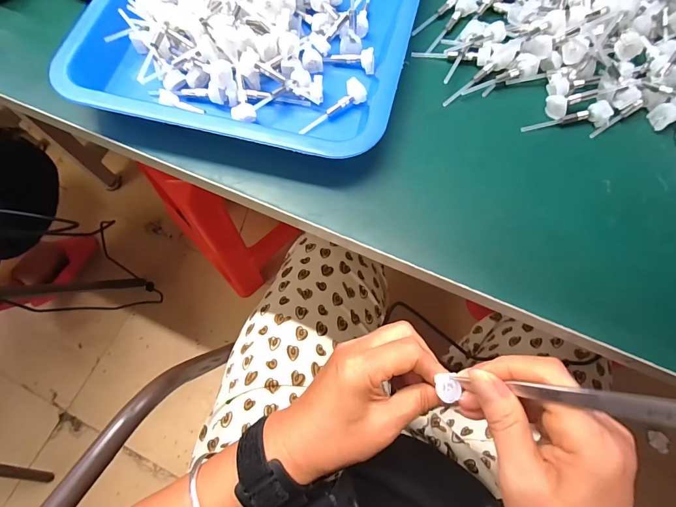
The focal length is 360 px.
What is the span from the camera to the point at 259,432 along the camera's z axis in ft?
0.849

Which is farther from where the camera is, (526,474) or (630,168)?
(630,168)

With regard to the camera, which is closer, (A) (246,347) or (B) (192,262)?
(A) (246,347)

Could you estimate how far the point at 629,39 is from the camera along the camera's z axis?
0.948 feet

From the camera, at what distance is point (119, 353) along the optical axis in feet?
3.191

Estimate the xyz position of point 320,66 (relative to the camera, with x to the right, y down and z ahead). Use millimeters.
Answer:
(-15, -157, 306)

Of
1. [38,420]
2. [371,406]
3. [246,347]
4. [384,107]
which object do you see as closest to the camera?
[371,406]

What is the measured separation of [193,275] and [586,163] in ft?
3.069

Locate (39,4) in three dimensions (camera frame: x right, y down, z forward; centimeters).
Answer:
(-28.7, -23.9, 34.9)

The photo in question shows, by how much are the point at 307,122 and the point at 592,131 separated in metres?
0.230

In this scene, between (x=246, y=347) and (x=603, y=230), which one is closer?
(x=603, y=230)

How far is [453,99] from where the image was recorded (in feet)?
0.993

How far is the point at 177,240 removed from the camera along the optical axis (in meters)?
1.062

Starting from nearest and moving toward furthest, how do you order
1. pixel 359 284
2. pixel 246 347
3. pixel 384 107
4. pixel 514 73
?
pixel 384 107 < pixel 514 73 < pixel 246 347 < pixel 359 284

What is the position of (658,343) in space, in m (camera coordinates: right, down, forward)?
(0.216, 0.061, 0.245)

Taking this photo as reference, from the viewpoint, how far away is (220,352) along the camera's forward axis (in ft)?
1.630

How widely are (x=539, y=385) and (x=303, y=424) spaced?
5.71 inches

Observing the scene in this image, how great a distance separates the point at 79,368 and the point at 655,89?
4.084 ft

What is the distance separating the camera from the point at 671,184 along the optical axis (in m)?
0.278

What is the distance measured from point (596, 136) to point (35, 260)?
1.150 metres

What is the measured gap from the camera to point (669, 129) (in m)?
0.290

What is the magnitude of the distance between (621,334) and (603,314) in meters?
0.016

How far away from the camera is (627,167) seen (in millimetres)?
283
